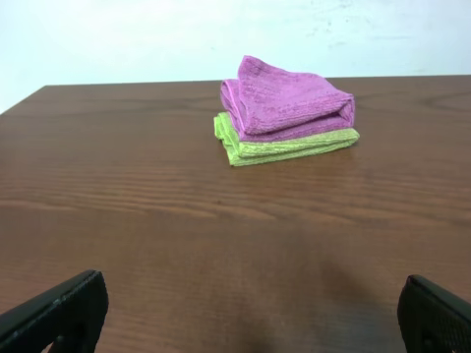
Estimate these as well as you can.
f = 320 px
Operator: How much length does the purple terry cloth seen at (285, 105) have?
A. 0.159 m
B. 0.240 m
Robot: A
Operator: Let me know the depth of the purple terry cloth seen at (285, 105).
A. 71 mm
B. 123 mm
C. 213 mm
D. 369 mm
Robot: D
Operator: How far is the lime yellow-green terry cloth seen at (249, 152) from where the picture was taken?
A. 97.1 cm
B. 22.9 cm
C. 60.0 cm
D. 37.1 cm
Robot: D
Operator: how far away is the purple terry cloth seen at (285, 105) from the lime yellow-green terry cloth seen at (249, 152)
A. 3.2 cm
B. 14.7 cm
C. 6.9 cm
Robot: C
